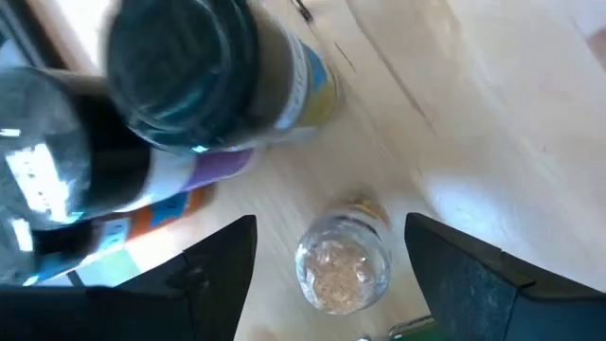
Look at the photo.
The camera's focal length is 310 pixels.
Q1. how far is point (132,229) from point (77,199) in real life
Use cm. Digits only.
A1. 5.9

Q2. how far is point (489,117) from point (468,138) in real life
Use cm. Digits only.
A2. 1.6

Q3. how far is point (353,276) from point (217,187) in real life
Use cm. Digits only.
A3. 11.1

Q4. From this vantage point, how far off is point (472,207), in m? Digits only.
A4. 0.189

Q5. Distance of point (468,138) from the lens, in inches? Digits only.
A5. 7.2

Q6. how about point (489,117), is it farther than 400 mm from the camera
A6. no

